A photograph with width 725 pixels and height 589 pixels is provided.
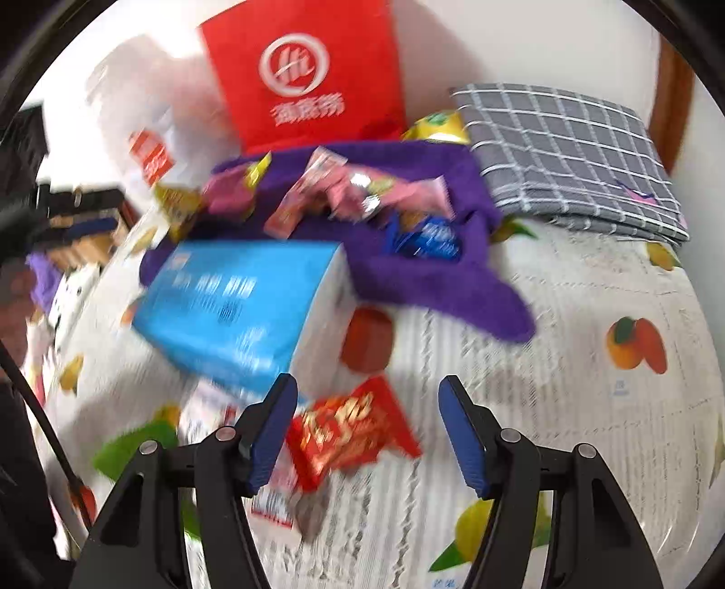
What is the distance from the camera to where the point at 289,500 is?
117mm

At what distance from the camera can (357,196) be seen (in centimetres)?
21.1

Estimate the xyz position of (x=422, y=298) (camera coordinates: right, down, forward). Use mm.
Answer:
(37, -7, 187)

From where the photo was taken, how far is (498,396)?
0.152 metres

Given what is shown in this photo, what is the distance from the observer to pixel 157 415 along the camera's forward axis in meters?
0.171

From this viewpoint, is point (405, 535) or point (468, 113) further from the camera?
point (468, 113)

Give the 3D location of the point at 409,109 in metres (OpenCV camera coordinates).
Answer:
(0.063, -0.304, 0.346)

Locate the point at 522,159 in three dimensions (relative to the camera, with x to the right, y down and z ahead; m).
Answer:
(0.161, -0.157, 0.230)

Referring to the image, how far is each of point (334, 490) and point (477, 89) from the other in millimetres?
452

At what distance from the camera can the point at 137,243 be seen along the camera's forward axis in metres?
0.341

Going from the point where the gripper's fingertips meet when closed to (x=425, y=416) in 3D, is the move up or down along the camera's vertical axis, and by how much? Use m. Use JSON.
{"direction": "down", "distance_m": 0.026}

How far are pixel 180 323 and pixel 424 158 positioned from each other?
292 millimetres

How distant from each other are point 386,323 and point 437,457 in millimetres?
96

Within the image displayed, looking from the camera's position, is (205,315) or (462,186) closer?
(205,315)

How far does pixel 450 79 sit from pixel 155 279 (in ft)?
1.451

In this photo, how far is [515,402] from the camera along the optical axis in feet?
0.484

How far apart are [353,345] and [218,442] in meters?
0.126

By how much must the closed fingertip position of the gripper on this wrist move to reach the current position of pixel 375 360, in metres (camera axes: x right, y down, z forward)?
(0.003, -0.003, 0.050)

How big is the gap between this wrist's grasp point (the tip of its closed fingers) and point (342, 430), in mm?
29

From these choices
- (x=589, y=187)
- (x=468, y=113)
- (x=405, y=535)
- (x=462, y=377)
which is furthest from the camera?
(x=468, y=113)

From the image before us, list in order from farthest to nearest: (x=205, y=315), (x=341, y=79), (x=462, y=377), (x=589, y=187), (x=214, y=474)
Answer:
(x=341, y=79), (x=589, y=187), (x=462, y=377), (x=205, y=315), (x=214, y=474)

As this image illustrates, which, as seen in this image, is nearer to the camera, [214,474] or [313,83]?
[214,474]

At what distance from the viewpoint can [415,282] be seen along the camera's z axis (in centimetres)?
17.7

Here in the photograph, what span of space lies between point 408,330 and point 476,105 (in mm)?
303

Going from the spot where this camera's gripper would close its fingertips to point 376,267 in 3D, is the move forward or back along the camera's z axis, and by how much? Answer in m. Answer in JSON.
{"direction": "forward", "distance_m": 0.049}

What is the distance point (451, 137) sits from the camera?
0.276 metres

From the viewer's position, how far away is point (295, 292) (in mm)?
142
